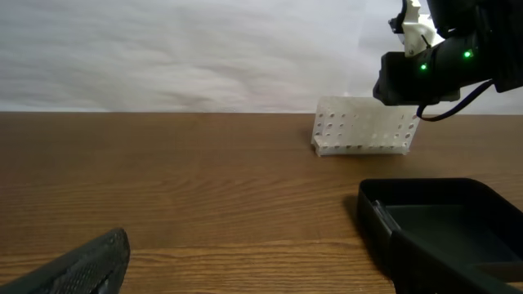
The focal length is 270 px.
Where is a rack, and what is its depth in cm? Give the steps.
Location: (364, 130)
Endpoints: (314, 126), (417, 126)
Span in pixels = 417 - 314 = 103 px
True span: about 18.7 cm
Distance from the camera = focal length * true span / span in pixels = 270 * 18.7 / 103 = 49.0 cm
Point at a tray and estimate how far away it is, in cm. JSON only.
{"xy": [442, 224], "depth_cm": 34.3}
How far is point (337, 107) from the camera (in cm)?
44.9
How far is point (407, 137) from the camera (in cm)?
48.7
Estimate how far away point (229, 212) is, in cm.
34.6
